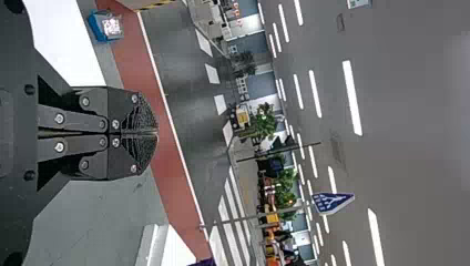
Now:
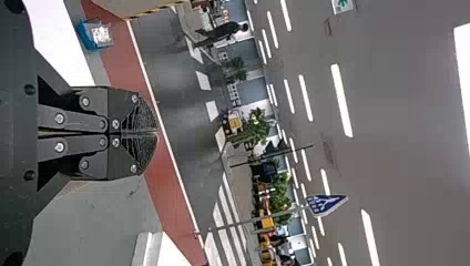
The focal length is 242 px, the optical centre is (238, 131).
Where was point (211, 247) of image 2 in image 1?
[215, 241]
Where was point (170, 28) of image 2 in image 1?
[180, 19]
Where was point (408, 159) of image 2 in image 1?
[419, 159]
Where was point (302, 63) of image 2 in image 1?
[312, 58]
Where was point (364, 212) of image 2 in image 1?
[370, 211]
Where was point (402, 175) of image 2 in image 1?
[412, 176]
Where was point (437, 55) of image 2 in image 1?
[456, 54]
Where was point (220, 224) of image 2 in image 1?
[225, 218]
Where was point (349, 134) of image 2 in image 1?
[359, 132]
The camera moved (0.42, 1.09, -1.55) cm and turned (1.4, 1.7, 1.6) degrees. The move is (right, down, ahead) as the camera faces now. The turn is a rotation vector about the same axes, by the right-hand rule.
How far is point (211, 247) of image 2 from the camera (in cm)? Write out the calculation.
Match in image 1: (215, 241)
Lens distortion: small
Without the rotation = (215, 241) rotated by (-1.4, -1.7, -1.6) degrees = (211, 249)
Disparity in y = 249 − 247 = 2 px, too small to triangulate
Depth by eye ≈ 375.6 cm
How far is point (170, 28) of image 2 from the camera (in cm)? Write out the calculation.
Match in image 1: (180, 19)
Lens distortion: small
Without the rotation = (180, 19) rotated by (-1.4, -1.7, -1.6) degrees = (170, 27)
Disparity in y = 27 − 28 = -1 px, too small to triangulate
Depth by eye ≈ 508.6 cm
